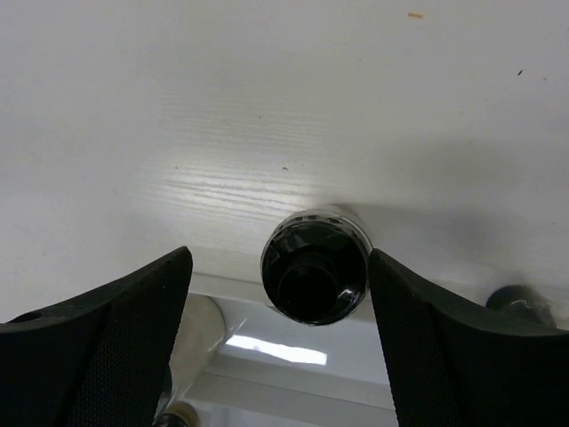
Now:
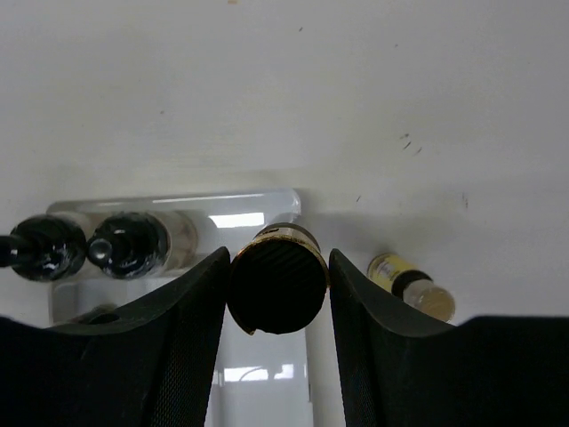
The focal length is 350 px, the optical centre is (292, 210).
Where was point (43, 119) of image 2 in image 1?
[129, 151]
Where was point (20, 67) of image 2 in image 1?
[110, 77]
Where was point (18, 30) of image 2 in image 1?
[113, 27]
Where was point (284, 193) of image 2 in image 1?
hidden
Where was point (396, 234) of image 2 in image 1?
out of view
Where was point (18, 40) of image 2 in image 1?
[111, 41]
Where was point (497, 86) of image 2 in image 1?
out of view
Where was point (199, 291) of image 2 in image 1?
on the gripper
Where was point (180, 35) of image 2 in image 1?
[327, 57]
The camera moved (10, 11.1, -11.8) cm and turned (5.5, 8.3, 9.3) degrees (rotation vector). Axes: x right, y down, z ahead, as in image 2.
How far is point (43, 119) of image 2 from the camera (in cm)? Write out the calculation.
In image 1: (129, 151)
Lens distortion: small
With the camera's turn undone = (129, 151) rotated by (-5.5, -8.3, -9.3) degrees = (59, 215)
Disparity in y = 215 - 119 = 96 px
Pixels from centre = 215 - 210 = 5 px
Depth = (focal length * move down - pixels from centre * move ahead) / disparity = (350 * 11.1 - 5 * (-11.8)) / 96 = (3885 - (-59)) / 96 = 3944 / 96 = 41.1 cm
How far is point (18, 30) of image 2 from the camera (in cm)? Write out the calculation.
In image 1: (113, 27)
Lens distortion: small
With the camera's turn undone = (113, 27) rotated by (-5.5, -8.3, -9.3) degrees = (26, 89)
Disparity in y = 89 - 30 = 59 px
Pixels from centre = 89 - 210 = -121 px
Depth = (focal length * move down - pixels from centre * move ahead) / disparity = (350 * 11.1 - (-121) * (-11.8)) / 59 = (3885 - 1427.8) / 59 = 2457.2 / 59 = 41.6 cm
